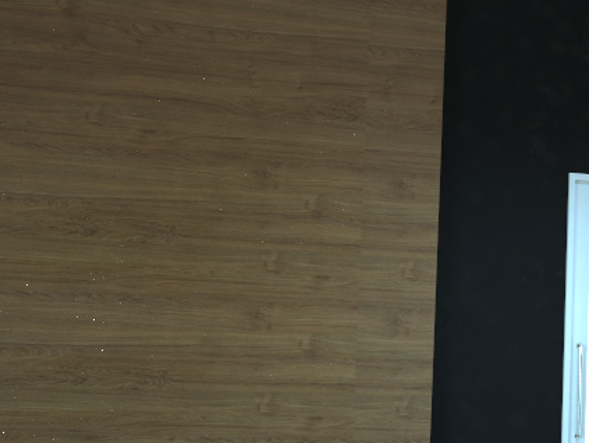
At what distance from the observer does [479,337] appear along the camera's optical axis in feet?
21.6

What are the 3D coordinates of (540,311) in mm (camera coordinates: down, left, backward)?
(492, -1349, -6671)

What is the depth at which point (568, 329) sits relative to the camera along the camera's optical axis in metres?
6.68

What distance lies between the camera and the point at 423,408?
251 inches

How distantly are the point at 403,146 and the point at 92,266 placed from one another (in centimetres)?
171

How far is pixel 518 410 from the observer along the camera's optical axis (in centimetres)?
660

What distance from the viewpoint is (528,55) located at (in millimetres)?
6775

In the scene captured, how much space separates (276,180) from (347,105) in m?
0.55

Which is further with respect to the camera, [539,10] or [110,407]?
[539,10]

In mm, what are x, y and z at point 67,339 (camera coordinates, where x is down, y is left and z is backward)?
(565, 1083, -6050)

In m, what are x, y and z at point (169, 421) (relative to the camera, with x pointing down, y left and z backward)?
(0.98, 0.61, -6.12)

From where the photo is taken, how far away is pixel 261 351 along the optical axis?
6.24 m

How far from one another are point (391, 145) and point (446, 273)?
2.47ft

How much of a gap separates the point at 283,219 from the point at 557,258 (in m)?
1.57

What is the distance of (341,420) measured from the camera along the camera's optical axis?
6294mm

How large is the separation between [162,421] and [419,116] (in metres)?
2.05

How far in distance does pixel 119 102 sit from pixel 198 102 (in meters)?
0.39

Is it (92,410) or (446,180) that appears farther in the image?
(446,180)

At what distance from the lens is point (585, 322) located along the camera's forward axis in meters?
6.72

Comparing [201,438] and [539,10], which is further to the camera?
[539,10]

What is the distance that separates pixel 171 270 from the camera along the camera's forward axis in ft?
20.3
